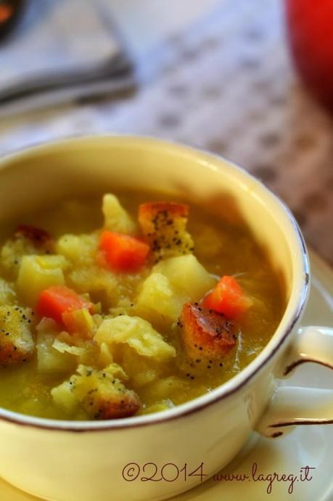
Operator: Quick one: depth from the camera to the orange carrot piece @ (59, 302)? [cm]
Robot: Maybe 34.4 cm.
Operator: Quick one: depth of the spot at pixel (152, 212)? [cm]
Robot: Maybe 37.6 cm.
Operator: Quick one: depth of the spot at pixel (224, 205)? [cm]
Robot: Maybe 38.7 cm.
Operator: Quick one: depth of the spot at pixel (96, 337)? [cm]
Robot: Maybe 33.1 cm.
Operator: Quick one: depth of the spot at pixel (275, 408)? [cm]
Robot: Maybe 32.8 cm.
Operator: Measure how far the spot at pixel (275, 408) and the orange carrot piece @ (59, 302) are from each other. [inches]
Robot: Straight line: 3.1 in.
